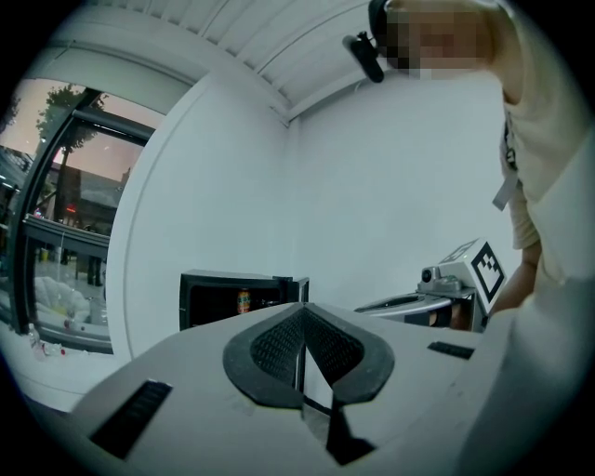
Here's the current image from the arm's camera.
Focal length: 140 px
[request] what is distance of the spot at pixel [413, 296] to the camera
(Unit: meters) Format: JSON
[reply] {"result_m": 0.147}
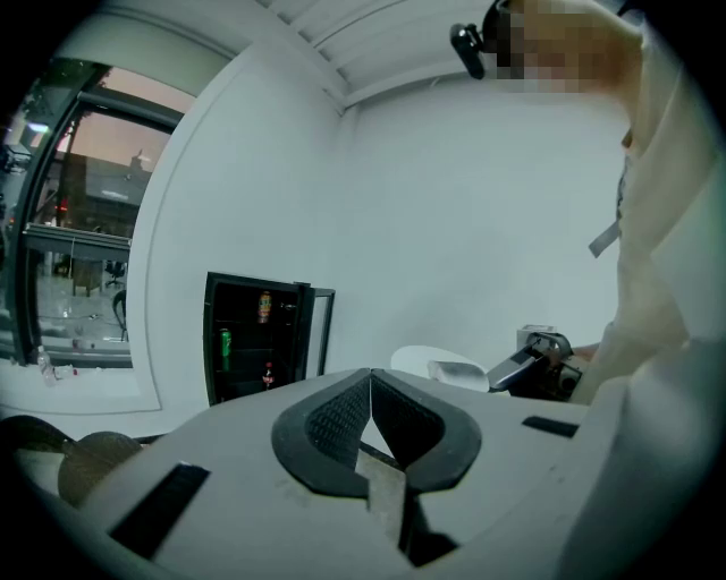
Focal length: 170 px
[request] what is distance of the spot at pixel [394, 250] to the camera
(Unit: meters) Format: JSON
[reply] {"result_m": 0.884}
